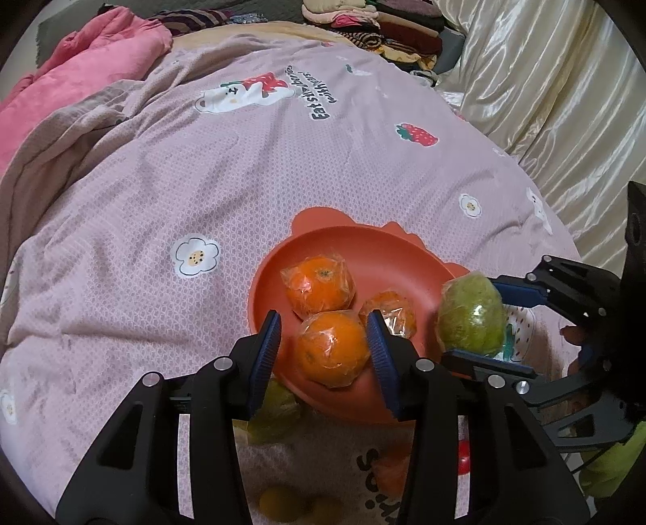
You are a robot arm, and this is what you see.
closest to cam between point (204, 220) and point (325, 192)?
point (204, 220)
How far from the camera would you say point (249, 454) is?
about 105 millimetres
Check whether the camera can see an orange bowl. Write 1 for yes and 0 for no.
1
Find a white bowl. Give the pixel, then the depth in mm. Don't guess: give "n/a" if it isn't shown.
n/a
